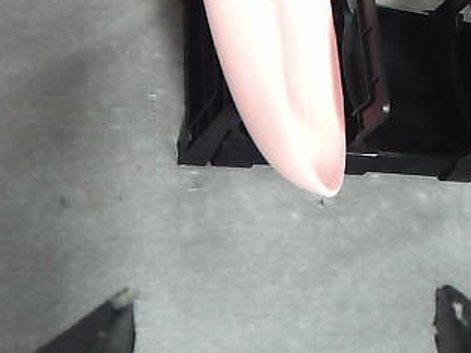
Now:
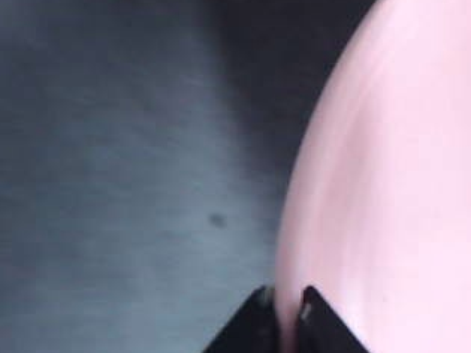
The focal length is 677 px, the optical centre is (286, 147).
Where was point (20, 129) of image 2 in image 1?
[86, 310]
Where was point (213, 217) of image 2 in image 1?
out of view
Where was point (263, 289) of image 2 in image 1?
on the gripper
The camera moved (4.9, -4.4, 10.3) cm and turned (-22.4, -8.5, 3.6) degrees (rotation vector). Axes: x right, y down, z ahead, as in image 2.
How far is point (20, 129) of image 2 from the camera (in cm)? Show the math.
Same point in image 1: (86, 310)
Lens distortion: small
Without the rotation = (86, 310) rotated by (22.4, 8.5, -3.6) degrees = (197, 49)
Shift in x = 197 - 20 = 177 px
Pixels from centre = 197 - 286 = -89 px
Depth = (focal length · move right - pixels from centre · move ahead) / shift = (677 · 4.9 - (-89) · 10.3) / 177 = (3317.3 - (-916.7)) / 177 = 4234 / 177 = 23.9 cm
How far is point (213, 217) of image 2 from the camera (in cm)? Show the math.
Same point in image 1: out of view, so can't triangulate
Depth ≈ 25.8 cm
